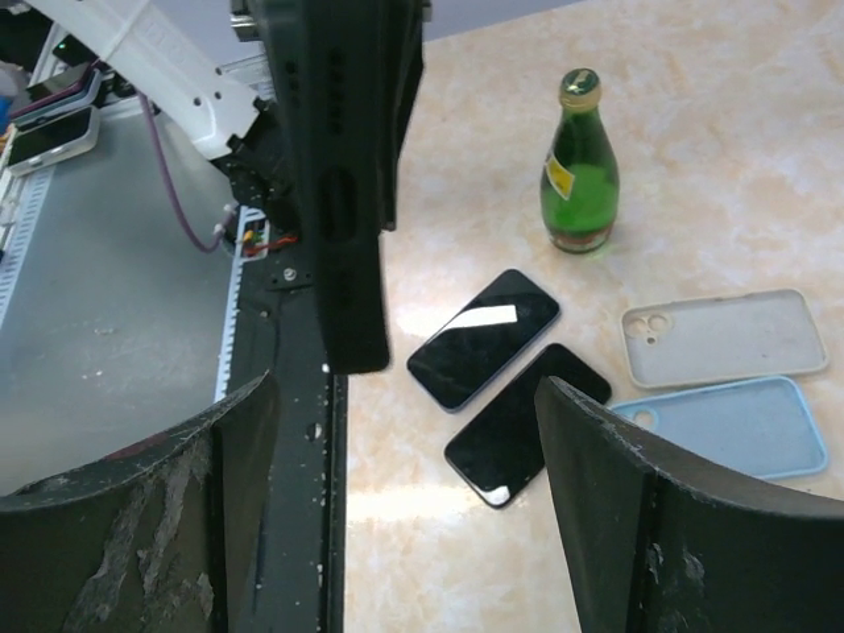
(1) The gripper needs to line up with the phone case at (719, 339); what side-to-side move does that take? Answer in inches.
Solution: With respect to the gripper tips, the lateral displacement of the phone case at (719, 339) is 10.1 inches right.
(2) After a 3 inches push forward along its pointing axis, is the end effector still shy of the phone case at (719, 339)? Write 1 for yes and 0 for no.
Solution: 1
